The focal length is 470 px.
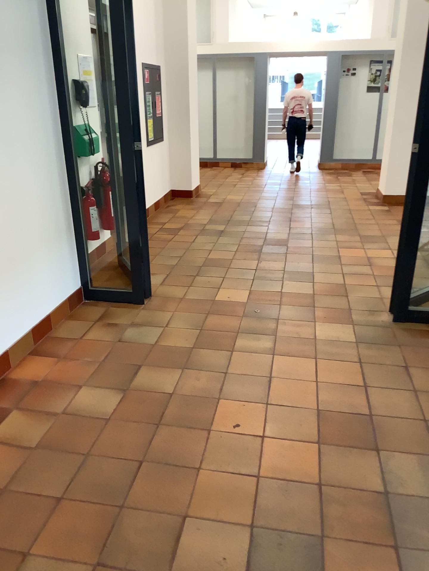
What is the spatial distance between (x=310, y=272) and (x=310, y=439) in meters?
2.21

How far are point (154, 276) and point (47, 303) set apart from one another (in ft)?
3.78

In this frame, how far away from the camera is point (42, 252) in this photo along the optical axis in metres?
3.04

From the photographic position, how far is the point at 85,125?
13.9ft

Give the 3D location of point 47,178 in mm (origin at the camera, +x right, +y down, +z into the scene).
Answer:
(-1067, -646, 3039)

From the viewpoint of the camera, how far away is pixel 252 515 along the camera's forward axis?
178 centimetres

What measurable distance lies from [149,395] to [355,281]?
2.20 m

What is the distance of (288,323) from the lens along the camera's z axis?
3.27 meters

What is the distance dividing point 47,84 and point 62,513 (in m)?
2.47

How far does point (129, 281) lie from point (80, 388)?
127 centimetres

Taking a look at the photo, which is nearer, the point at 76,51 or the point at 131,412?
the point at 131,412

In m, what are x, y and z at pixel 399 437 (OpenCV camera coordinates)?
(0.85, 0.72, 2.17)

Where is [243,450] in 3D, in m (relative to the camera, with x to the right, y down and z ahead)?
(0.13, 0.76, 2.11)

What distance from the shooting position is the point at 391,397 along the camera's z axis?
2.46 m

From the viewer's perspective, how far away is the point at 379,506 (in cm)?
182

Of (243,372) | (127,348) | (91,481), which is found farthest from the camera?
(127,348)

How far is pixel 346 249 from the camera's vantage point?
186 inches

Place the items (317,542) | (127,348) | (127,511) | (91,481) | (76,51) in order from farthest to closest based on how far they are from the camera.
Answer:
(76,51)
(127,348)
(91,481)
(127,511)
(317,542)

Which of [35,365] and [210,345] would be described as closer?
[35,365]

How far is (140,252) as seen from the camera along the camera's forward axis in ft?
11.8

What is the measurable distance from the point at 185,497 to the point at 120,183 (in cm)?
215

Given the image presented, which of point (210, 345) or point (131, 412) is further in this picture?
point (210, 345)

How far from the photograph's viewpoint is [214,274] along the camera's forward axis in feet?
13.7
